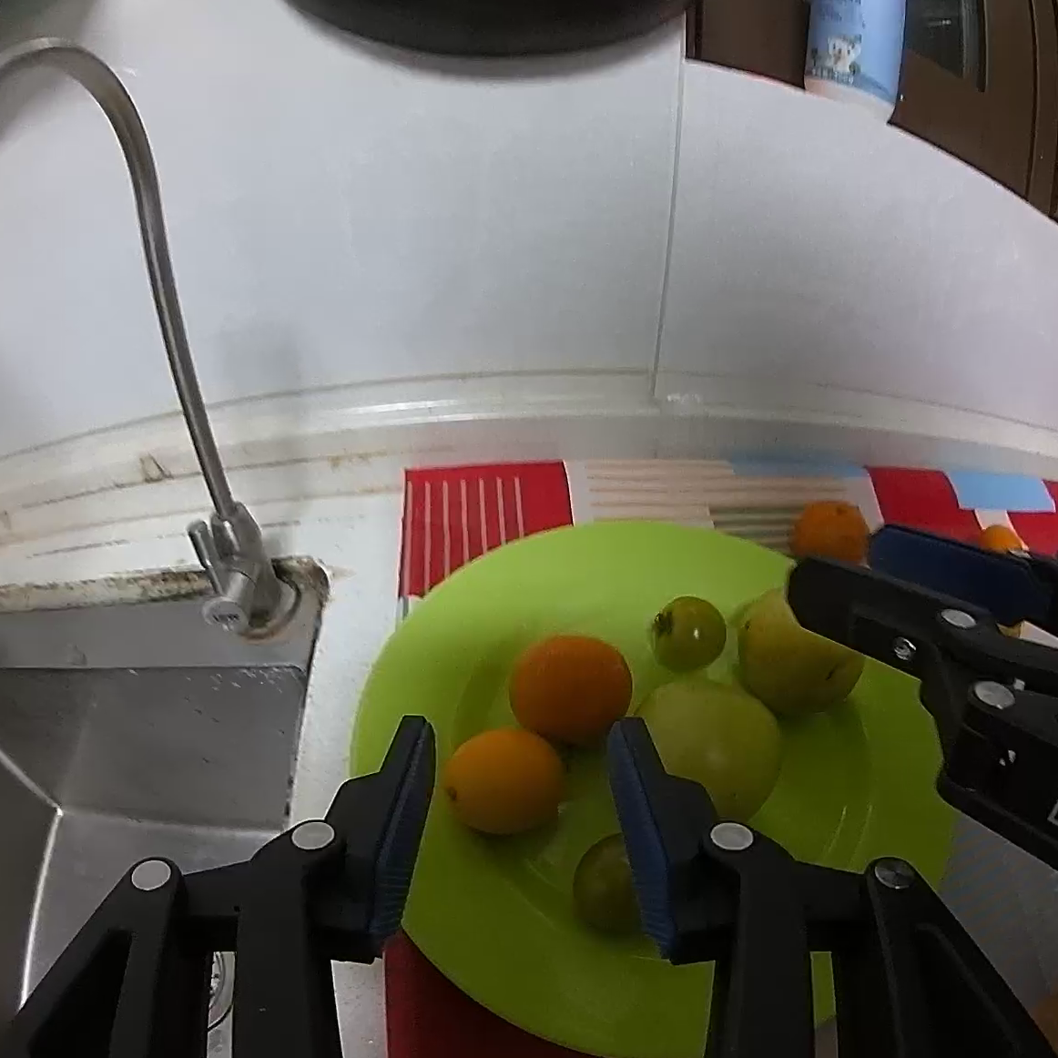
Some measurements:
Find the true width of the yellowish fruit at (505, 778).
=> From the image, the width of the yellowish fruit at (505, 778) is estimated at 3.5 centimeters.
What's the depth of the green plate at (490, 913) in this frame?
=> The green plate at (490, 913) has a depth from the camera of 13.8 centimeters.
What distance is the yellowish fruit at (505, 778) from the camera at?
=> The range from the camera to the yellowish fruit at (505, 778) is 15.1 centimeters.
